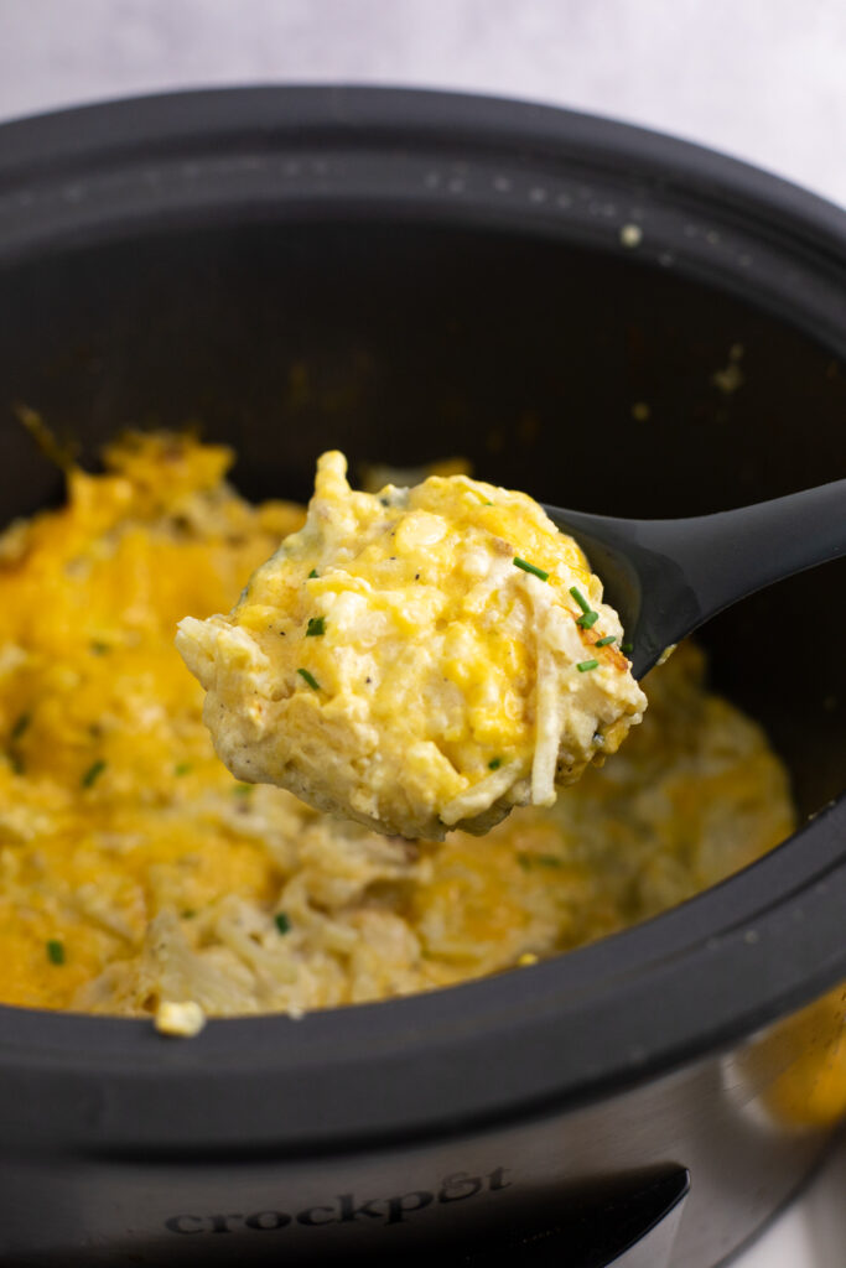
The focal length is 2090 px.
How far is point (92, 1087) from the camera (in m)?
0.413
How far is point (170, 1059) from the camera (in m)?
0.416
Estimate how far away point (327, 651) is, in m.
0.462
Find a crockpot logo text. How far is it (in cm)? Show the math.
Position in the image: (348, 1207)
Edges: (170, 1230), (510, 1184)
Size in pixels = sqrt((510 - 170)^2 + (1230 - 1184)^2) = 343 px
Actual size ≈ 7.3 cm
Depth = focal length * actual size / size in pixels = 2090 * 7.3 / 343 = 44.5 cm
